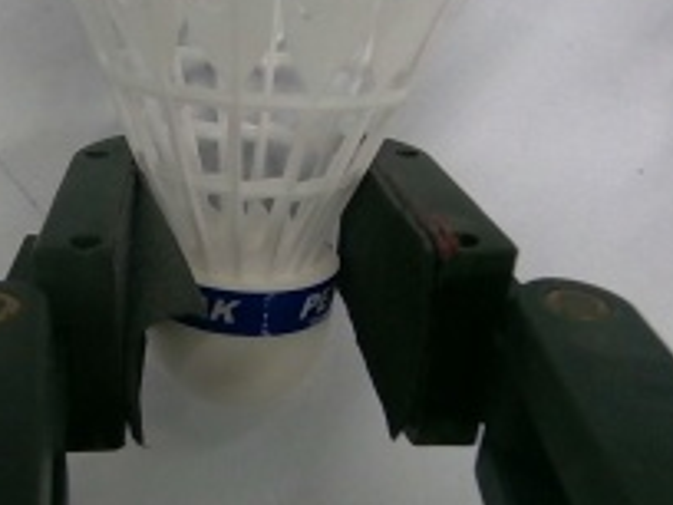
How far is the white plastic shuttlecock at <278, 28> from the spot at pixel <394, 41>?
1.3 cm

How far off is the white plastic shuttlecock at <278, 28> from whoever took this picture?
7.2 cm

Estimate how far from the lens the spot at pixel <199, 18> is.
7.0 cm

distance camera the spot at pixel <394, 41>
7.8 cm

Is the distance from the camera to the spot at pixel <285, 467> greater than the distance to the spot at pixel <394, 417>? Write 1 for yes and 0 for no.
1

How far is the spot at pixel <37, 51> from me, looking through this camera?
10.1 cm

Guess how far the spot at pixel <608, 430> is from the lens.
6.5 cm

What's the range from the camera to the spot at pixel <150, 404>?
11.1 cm

